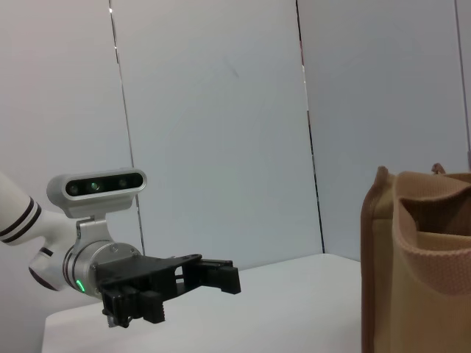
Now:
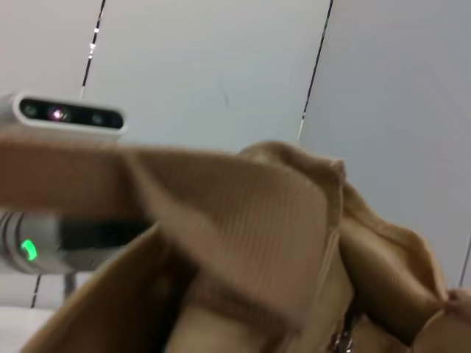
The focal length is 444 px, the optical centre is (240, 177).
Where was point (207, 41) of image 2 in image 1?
[204, 35]
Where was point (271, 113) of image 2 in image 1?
[276, 74]
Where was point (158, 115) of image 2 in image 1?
[188, 109]
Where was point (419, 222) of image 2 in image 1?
[426, 111]
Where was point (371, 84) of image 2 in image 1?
[350, 17]
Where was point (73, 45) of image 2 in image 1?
[105, 79]
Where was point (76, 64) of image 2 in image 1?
[112, 93]
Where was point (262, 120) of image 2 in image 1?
[271, 82]
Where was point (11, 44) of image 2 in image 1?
[60, 95]
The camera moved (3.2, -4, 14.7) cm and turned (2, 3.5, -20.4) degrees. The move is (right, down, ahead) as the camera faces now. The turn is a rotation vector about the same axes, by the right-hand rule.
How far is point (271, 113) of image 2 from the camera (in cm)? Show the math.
In image 1: (276, 74)
Lens distortion: small
Without the rotation = (276, 74) rotated by (-2, -3.5, 20.4) degrees = (280, 104)
Disparity in x = 280 − 271 = 9 px, too small to triangulate
Depth by eye ≈ 87.1 cm
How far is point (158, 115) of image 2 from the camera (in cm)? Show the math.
In image 1: (188, 109)
Lens distortion: small
Without the rotation = (188, 109) rotated by (-2, -3.5, 20.4) degrees = (186, 105)
Disparity in x = 186 − 158 = 28 px
Pixels from centre = 186 − 240 = -54 px
Depth = (focal length × move right − pixels from centre × move ahead) ÷ disparity = (444 × 3.2 − (-54) × 14.7) ÷ 28 = (1420.8 − (-793.8)) ÷ 28 = 2214.6 ÷ 28 = 79.1 cm
